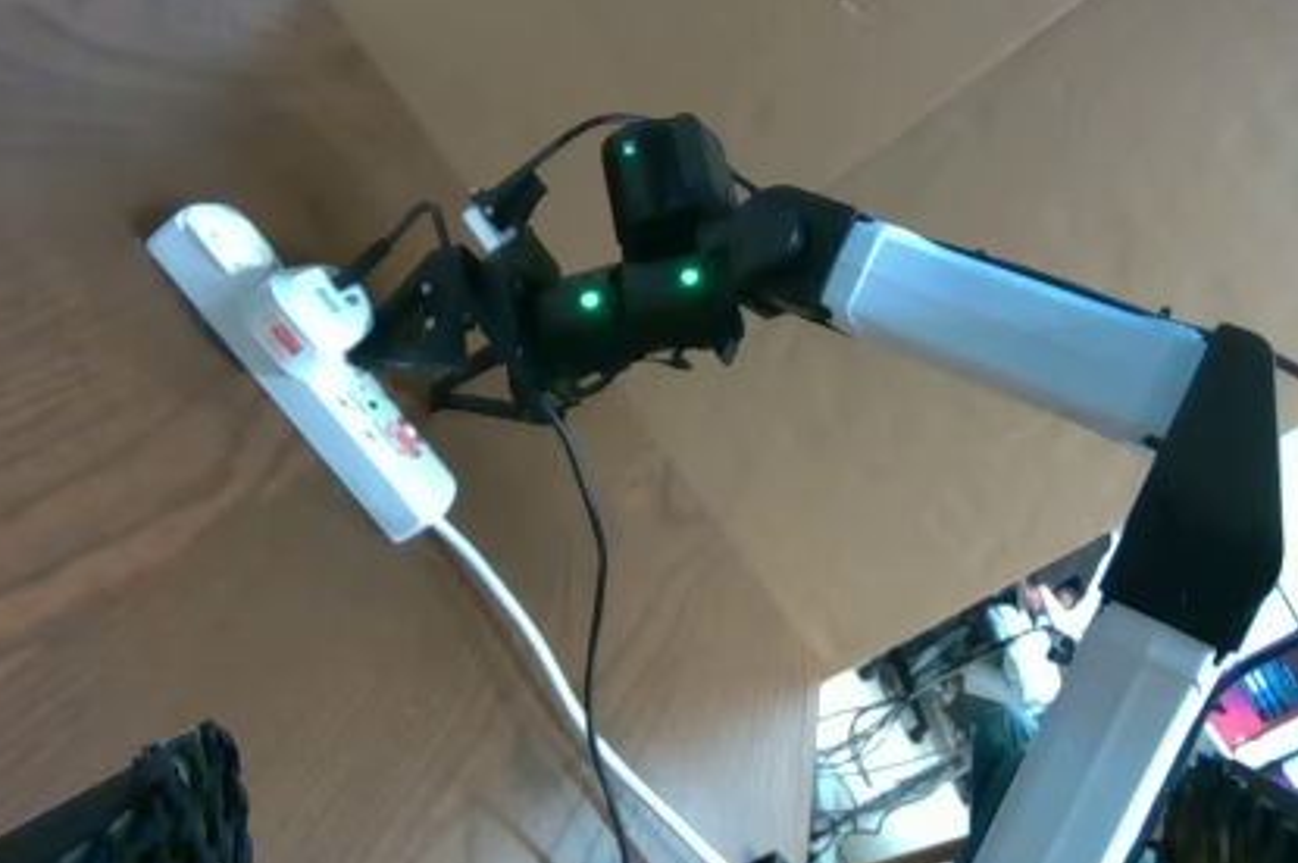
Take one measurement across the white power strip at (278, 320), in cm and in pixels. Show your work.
Actual size ~ 20.7 cm
Opposite edges: (185, 210), (443, 517)
Apparent size = sqrt((443 - 185)**2 + (517 - 210)**2) = 401 px
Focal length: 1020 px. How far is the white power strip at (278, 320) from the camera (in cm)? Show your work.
Depth = focal length * actual size / apparent size = 1020 * 20.7 / 401 = 52.7 cm
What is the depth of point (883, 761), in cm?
288.7
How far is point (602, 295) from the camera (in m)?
0.569
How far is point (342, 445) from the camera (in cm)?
54.5
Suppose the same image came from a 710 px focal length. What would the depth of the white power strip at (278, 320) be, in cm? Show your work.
Depth = focal length * actual size / apparent size = 710 * 20.7 / 401 = 36.7 cm
